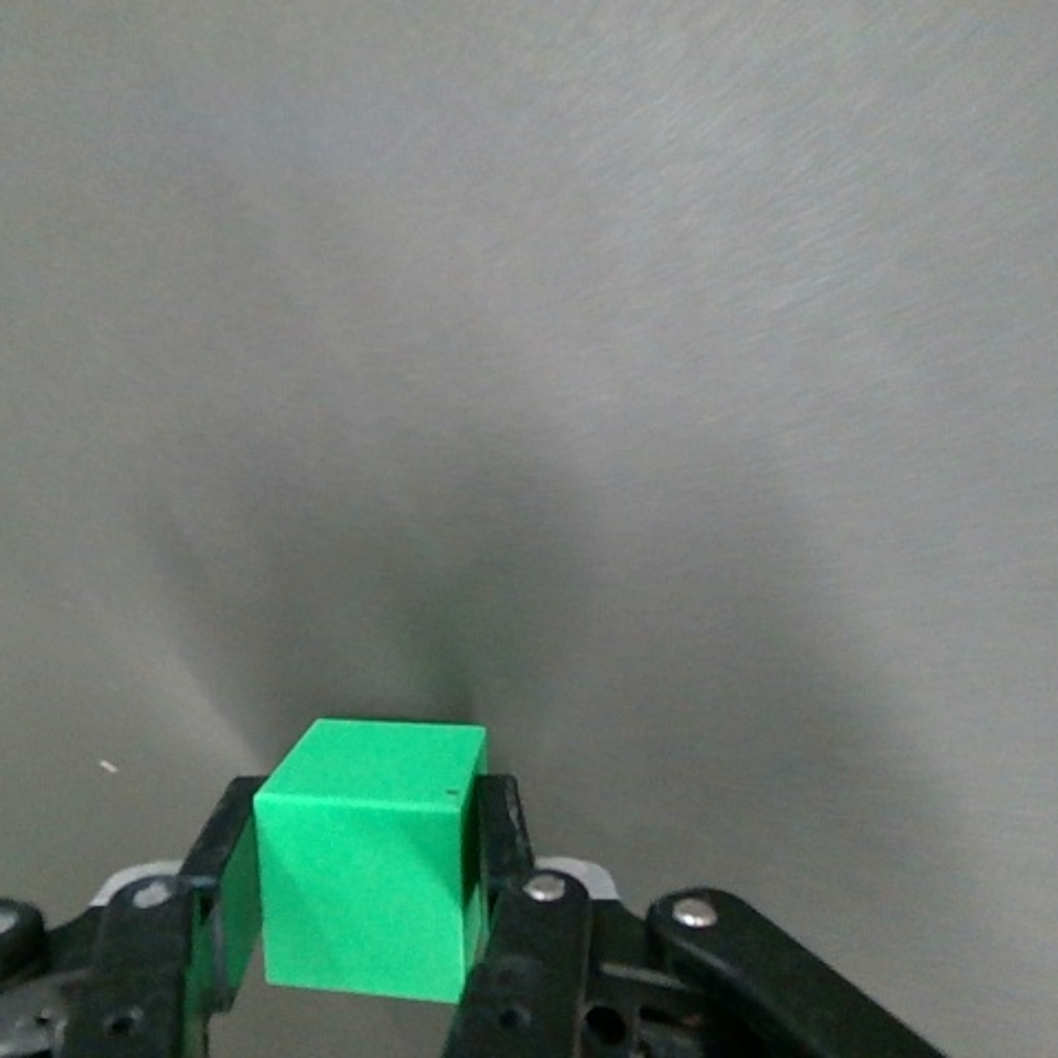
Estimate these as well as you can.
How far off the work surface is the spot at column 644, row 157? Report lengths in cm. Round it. 0 cm
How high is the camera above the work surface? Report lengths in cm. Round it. 16 cm
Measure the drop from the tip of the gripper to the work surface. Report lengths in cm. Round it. 2 cm
